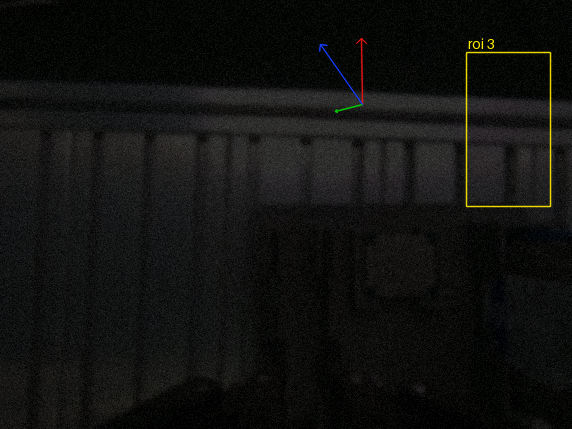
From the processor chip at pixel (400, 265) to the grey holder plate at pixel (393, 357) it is 70 millimetres.
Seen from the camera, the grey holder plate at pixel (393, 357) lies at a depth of 257 millimetres.
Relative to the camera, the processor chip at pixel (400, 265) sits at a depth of 247 millimetres.
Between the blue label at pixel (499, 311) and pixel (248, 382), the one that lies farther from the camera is the blue label at pixel (499, 311).
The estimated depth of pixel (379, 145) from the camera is 274 millimetres.
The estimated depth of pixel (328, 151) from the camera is 271 millimetres.
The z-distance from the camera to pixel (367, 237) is 251 millimetres.
